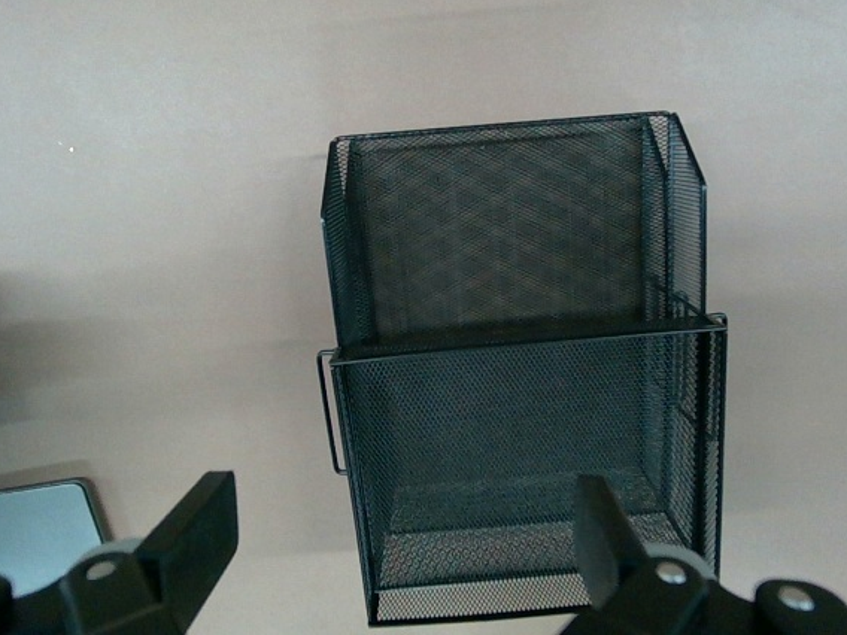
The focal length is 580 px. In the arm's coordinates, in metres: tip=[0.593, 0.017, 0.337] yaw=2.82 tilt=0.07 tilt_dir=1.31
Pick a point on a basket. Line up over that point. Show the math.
Basket: pixel (530, 343)
Where the gripper would land: (431, 274)
Offset right in the picture ~ 0.062 m
Offset up in the picture ~ -0.015 m
Picture right, in the arm's axes = (cos(yaw), sin(yaw)) = (cos(2.82), sin(2.82)) = (-0.949, 0.316)
Picture up, in the arm's axes = (-sin(yaw), cos(yaw)) = (-0.316, -0.949)
Move = offset right * picture right + offset up * picture up = 0.062 * (-0.949, 0.316) + (-0.015) * (-0.316, -0.949) = (-0.054, 0.034) m
Goal = tip + move = (0.593, 0.017) + (-0.054, 0.034) = (0.539, 0.051) m
Length of the move = sqrt((-0.054)**2 + 0.034**2) = 0.064 m
Lined up to begin with (within 0.02 m)? 0.064 >= 0.02, so no
